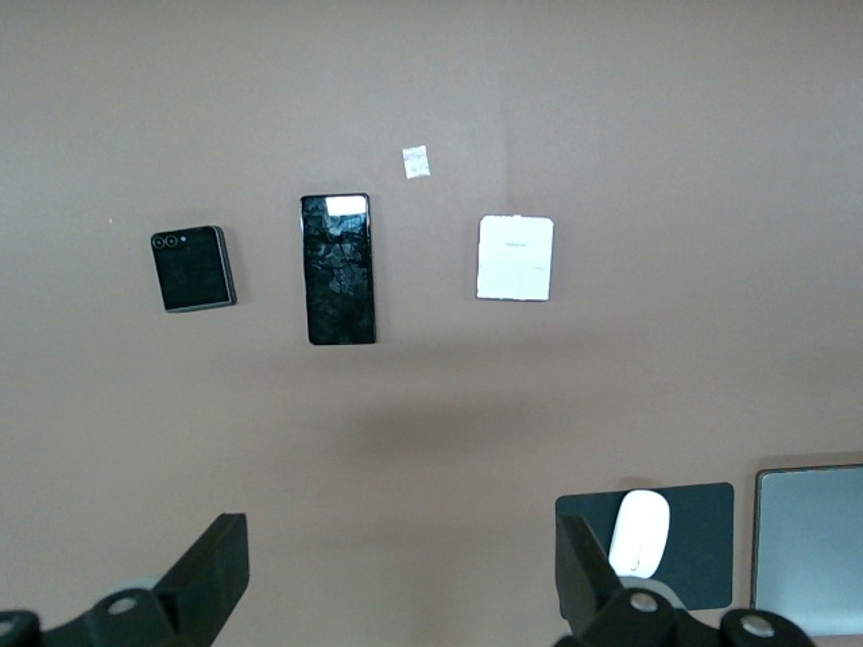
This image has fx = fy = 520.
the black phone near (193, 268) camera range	21.4 inches.
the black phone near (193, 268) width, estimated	3.0 inches.
